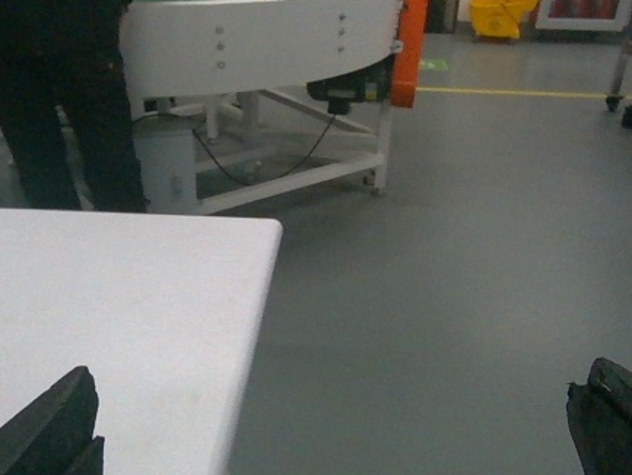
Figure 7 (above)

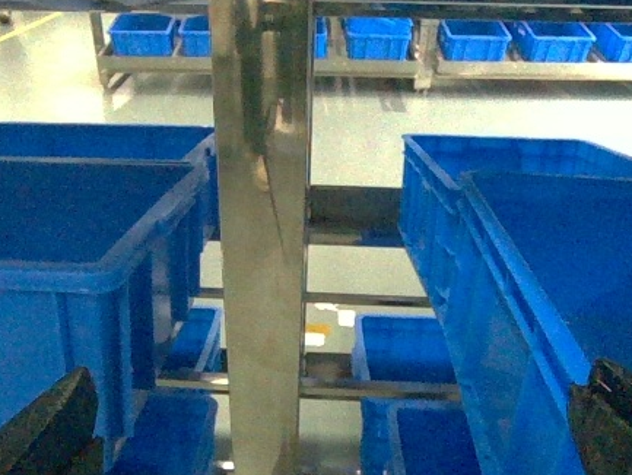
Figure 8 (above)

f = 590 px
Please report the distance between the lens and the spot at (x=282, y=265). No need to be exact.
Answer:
26cm.
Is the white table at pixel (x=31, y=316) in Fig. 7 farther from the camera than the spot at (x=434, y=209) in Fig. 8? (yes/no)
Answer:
No.
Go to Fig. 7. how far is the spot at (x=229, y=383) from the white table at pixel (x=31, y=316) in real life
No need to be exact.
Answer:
21cm.
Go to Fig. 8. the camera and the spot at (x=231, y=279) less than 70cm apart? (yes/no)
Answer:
Yes.
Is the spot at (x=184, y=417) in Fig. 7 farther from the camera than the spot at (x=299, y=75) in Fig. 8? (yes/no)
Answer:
Yes.
